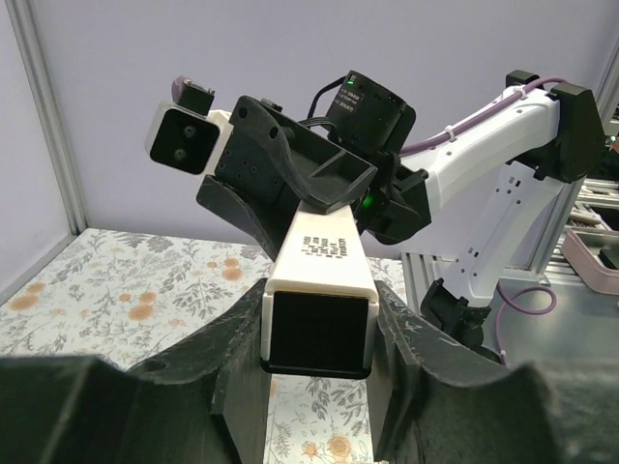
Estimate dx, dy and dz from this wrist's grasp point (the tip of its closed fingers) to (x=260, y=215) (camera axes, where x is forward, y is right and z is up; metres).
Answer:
(0.104, -0.035, 0.030)

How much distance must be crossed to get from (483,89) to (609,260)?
497mm

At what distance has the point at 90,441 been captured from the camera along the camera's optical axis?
36mm

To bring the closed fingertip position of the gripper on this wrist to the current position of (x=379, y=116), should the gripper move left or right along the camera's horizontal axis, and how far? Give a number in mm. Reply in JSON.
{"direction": "right", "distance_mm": 51}

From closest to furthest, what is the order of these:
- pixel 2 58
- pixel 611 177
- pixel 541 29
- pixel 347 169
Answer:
pixel 347 169 < pixel 541 29 < pixel 2 58 < pixel 611 177

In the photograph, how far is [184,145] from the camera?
0.304m

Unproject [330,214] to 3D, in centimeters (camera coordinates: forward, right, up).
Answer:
(18.6, 1.0, 0.8)

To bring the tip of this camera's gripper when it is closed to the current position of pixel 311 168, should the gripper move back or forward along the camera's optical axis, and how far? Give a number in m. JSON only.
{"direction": "forward", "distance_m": 0.094}

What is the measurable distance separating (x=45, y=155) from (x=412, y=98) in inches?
28.85

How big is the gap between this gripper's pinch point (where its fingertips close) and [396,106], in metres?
0.232

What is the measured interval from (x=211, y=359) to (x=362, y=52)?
2.444 ft

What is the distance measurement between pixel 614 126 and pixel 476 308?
563 millimetres

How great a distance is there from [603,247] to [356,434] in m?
0.789

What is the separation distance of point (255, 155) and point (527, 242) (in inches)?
30.29

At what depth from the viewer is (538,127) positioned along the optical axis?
1.395 ft

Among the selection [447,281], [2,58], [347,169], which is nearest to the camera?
[347,169]

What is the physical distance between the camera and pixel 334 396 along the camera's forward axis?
596mm

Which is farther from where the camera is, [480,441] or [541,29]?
[541,29]

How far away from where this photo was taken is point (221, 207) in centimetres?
27.7

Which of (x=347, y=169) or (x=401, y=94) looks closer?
(x=347, y=169)

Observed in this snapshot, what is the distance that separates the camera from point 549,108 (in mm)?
417

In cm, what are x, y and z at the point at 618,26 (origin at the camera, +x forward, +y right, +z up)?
(66.4, 51.6, 34.3)

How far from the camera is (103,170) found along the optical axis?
906 mm

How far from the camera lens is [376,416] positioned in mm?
115

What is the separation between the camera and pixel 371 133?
335 millimetres

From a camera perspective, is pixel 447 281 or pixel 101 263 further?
pixel 101 263

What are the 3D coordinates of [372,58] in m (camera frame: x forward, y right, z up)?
(0.733, 0.113, 0.308)
